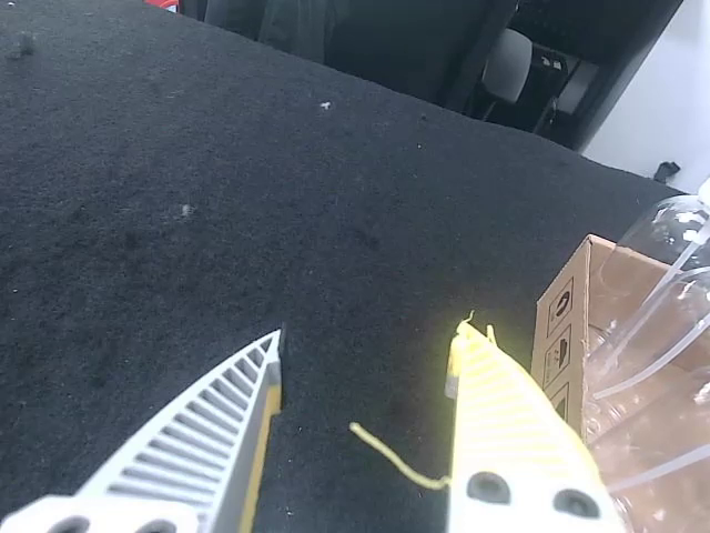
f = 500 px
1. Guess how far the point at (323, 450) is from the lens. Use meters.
0.212 meters
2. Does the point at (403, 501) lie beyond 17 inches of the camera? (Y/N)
N
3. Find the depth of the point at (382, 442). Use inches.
8.7 inches
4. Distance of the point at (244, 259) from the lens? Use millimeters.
279 millimeters
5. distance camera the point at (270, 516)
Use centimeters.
19.2 centimeters
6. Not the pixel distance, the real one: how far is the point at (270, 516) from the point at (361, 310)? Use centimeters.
11.1 centimeters
